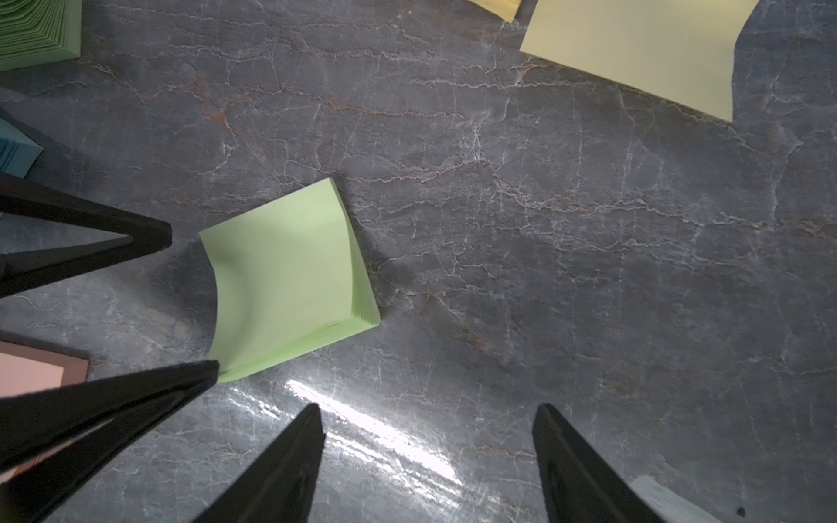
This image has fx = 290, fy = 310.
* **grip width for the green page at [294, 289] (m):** 0.080
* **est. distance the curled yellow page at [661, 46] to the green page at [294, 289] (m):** 0.221
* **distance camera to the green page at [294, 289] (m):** 0.149
